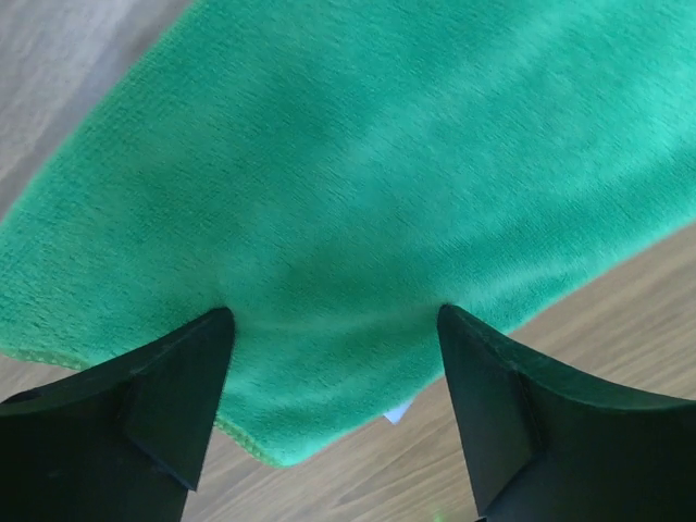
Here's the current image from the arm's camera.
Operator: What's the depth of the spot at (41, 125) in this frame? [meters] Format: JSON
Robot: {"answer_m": 0.107}
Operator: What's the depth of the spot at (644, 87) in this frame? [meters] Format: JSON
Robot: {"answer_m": 0.116}
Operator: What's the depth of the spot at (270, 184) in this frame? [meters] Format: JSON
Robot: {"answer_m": 0.121}
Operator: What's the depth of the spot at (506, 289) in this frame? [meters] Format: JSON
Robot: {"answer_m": 0.152}
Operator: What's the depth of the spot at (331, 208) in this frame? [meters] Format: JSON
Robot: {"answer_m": 0.127}
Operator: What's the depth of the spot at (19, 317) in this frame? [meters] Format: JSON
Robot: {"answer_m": 0.128}
